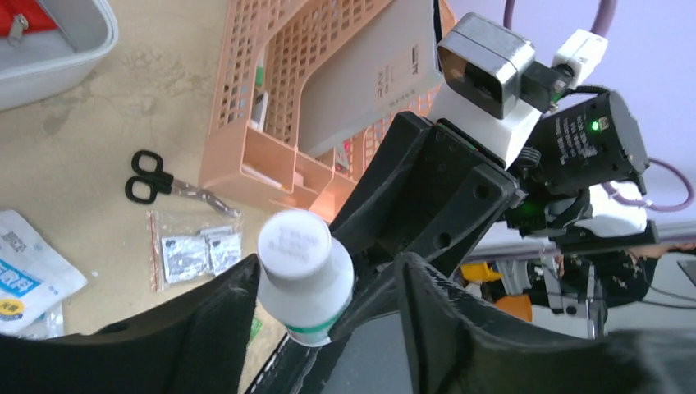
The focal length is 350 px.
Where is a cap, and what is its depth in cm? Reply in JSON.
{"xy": [293, 245], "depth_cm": 13.2}
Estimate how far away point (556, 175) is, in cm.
23.9
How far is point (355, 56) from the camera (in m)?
0.470
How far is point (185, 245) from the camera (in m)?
0.416
